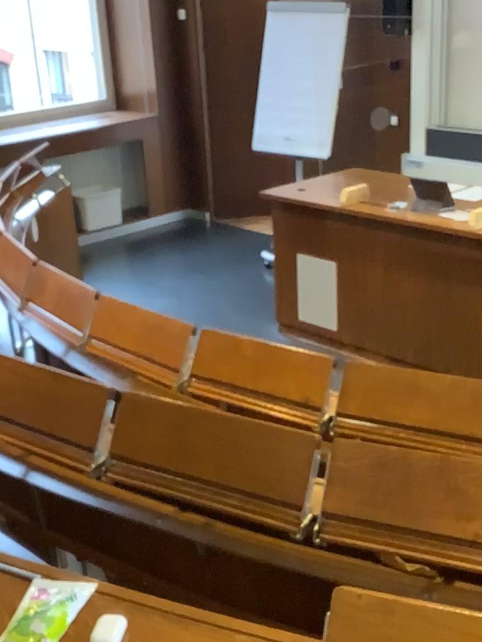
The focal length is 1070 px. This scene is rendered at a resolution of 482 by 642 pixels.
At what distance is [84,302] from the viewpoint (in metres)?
4.04

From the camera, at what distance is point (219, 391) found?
3409 mm

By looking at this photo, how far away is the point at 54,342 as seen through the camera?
4.30 metres

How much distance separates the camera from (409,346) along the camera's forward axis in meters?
3.11

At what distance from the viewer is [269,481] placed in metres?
2.31

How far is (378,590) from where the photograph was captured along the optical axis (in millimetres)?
2121

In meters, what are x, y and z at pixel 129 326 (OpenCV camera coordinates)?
(-0.40, 0.02, 3.81)

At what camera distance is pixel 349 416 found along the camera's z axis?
3.09 m

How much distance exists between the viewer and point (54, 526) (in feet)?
10.5

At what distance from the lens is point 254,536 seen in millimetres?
2413
